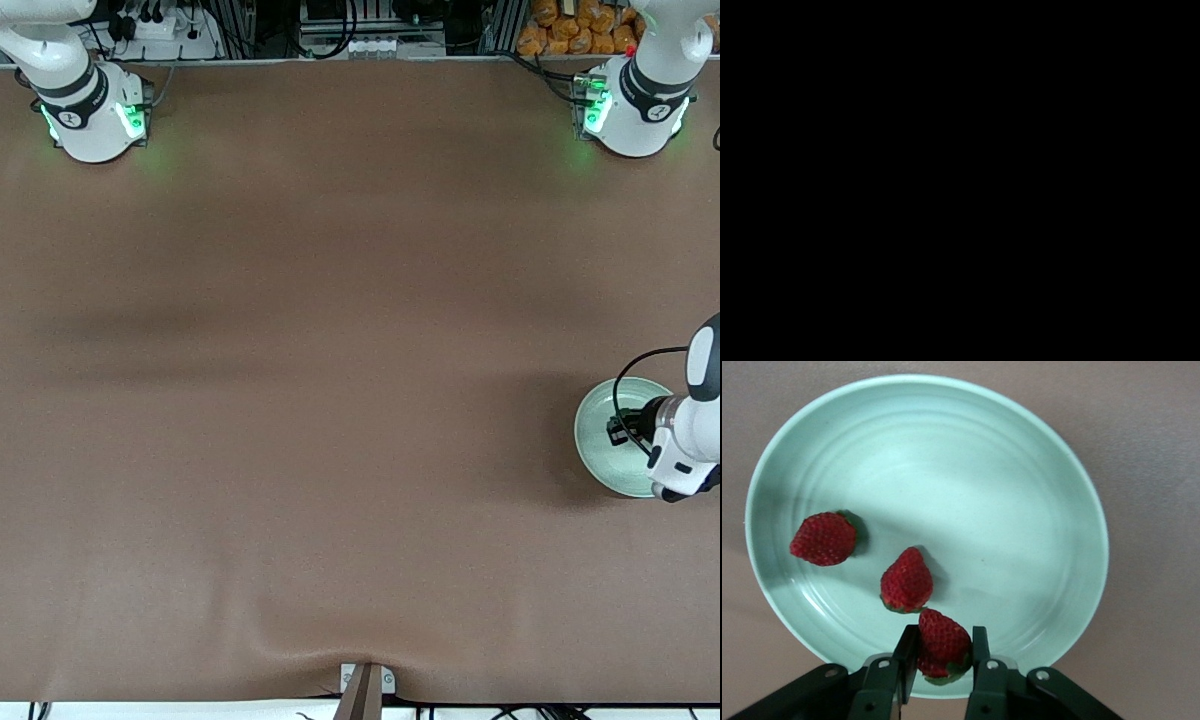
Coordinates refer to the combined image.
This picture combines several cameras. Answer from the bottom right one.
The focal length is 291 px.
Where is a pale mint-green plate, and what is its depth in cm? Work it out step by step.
Location: (1021, 495)
Endpoints: (745, 521), (1105, 526)
Size in the image = sqrt((1105 - 745)^2 + (526 - 521)^2) = 360 px
Real size: about 18.7 cm
Depth = focal length * real size / size in the image = 291 * 18.7 / 360 = 15.1 cm
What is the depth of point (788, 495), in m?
0.159
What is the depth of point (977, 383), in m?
0.143
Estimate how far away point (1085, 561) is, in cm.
15.8
